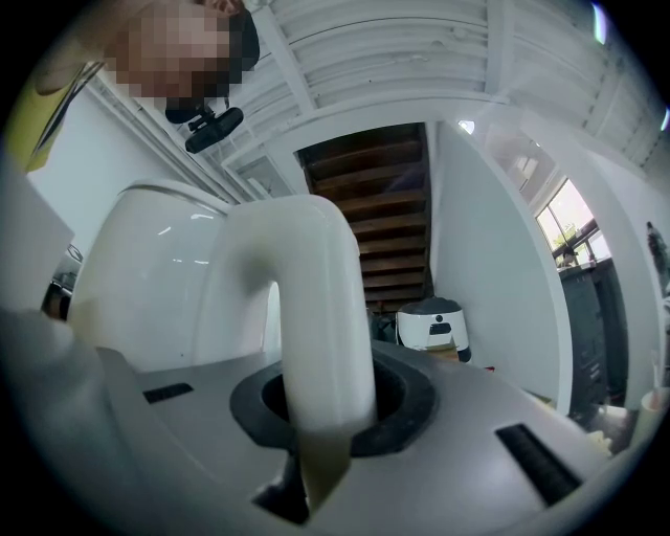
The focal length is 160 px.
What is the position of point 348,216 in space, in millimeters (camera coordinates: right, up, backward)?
(134, 581, -1805)

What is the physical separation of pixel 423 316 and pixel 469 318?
46.9 centimetres

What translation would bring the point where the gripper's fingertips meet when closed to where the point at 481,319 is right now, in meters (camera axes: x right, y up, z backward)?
(1.074, -0.348, -0.789)

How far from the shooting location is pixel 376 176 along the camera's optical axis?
1.458 m

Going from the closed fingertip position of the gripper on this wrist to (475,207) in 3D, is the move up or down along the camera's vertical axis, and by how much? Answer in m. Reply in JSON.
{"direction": "up", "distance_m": 0.462}

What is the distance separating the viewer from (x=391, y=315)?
218.3cm

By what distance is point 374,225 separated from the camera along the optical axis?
1.776m

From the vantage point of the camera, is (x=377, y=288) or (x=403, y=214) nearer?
(x=403, y=214)

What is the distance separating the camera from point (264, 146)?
4.039 feet

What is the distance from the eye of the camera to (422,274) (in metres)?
2.021

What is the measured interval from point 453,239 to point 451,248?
11.2cm

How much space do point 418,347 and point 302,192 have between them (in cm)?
199.2

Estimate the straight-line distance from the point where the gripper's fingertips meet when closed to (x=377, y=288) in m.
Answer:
2.282

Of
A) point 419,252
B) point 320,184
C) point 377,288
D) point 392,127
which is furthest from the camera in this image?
point 377,288

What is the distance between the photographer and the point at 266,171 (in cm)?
171.2

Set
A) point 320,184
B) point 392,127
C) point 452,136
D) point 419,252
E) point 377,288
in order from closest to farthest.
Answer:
point 452,136
point 392,127
point 320,184
point 419,252
point 377,288

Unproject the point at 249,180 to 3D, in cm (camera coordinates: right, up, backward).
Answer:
(-100.5, 98.5, -156.9)

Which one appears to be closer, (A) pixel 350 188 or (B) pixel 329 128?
(B) pixel 329 128

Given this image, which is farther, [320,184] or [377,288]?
[377,288]

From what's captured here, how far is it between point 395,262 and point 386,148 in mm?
1332

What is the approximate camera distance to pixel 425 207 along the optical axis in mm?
1548

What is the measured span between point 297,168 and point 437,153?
1.451 metres

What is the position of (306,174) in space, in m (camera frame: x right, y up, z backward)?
(-0.326, 0.979, -1.543)

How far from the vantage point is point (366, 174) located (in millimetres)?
1496

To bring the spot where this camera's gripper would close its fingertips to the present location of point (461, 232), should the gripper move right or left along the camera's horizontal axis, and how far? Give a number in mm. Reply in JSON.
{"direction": "right", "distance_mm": 1085}

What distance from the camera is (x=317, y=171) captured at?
1563 millimetres

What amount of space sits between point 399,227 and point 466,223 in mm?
744
